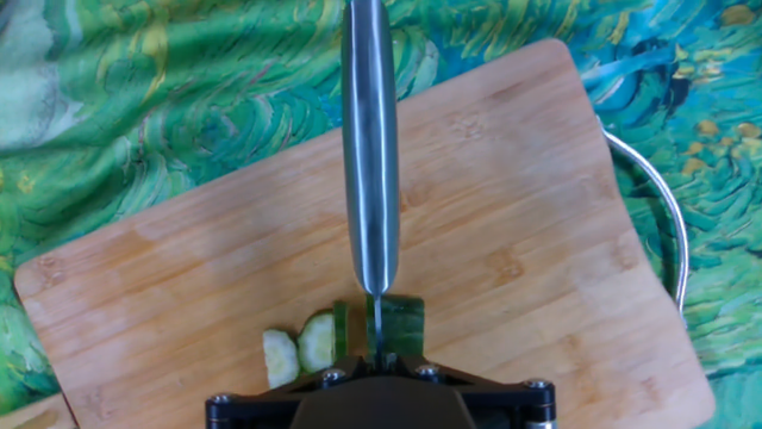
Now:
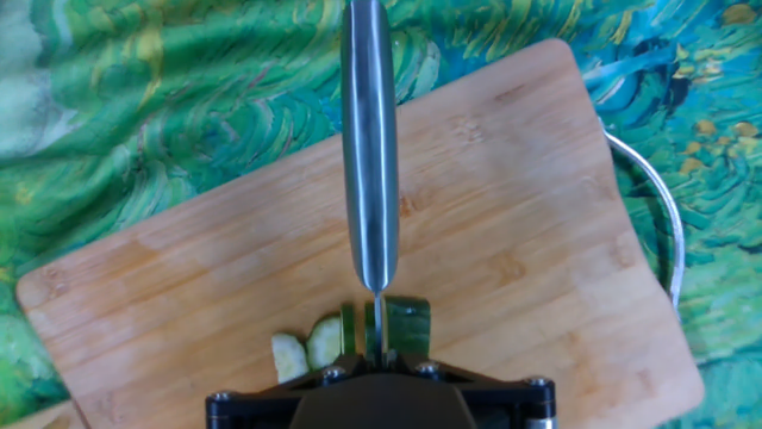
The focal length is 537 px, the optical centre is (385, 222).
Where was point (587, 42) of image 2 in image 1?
[585, 42]
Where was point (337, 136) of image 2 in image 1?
[336, 132]
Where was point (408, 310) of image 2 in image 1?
[400, 307]
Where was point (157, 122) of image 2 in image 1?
[159, 115]
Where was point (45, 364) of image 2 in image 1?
[39, 356]
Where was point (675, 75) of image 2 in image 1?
[675, 75]
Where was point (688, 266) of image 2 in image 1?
[694, 269]
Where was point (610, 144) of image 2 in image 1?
[609, 143]
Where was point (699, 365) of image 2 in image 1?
[709, 375]
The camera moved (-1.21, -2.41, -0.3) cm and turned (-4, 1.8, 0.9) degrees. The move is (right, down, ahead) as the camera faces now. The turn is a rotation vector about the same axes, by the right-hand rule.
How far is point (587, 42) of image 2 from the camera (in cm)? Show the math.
Same point in image 1: (585, 42)
Lens distortion: small
Without the rotation = (585, 42) rotated by (4, -1.8, -0.9) degrees = (568, -2)
Shift in y = -2 - 42 = -44 px
Pixels from centre = -2 - 222 = -224 px
Depth = (focal length * move down - pixels from centre * move ahead) / shift = (537 * (-2.41) - (-224) * (-0.3)) / (-44) = (-1294.17 - 67.2) / (-44) = -1361.37 / (-44) = 30.9 cm
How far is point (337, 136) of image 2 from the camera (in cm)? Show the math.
Same point in image 1: (336, 132)
Lens distortion: small
Without the rotation = (336, 132) rotated by (4, -1.8, -0.9) degrees = (316, 93)
Shift in y = 93 - 136 = -43 px
Pixels from centre = 93 - 222 = -129 px
Depth = (focal length * move down - pixels from centre * move ahead) / shift = (537 * (-2.41) - (-129) * (-0.3)) / (-43) = (-1294.17 - 38.7) / (-43) = -1332.87 / (-43) = 31.0 cm
